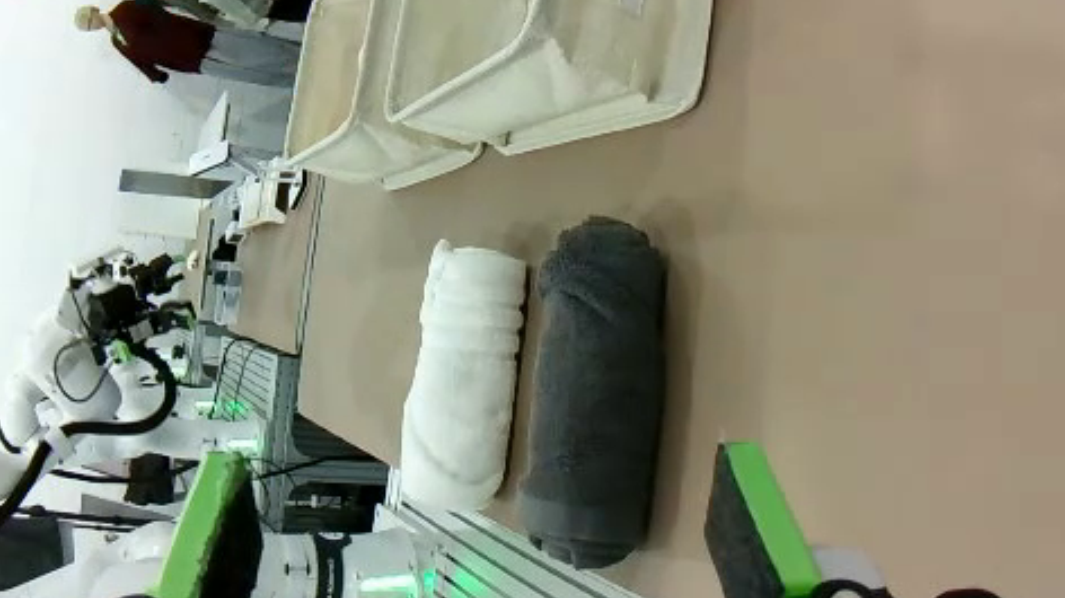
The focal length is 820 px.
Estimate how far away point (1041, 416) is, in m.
0.281
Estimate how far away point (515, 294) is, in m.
0.647
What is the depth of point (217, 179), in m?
2.525
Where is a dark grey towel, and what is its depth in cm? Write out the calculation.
Pixel: (583, 499)
Opposite edges: (581, 567), (611, 219)
Size in the image = √((611 − 581)² + (567 − 219)²) = 349 px
True size ≈ 21.4 cm
Distance from the camera = focal length × true size / size in the image = 820 × 21.4 / 349 = 50.3 cm
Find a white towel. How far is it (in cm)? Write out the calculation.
Pixel: (463, 384)
Opposite edges: (445, 508), (479, 249)
Size in the image = √((479 − 445)² + (508 − 249)²) = 261 px
True size ≈ 20.7 cm
Distance from the camera = focal length × true size / size in the image = 820 × 20.7 / 261 = 65.0 cm
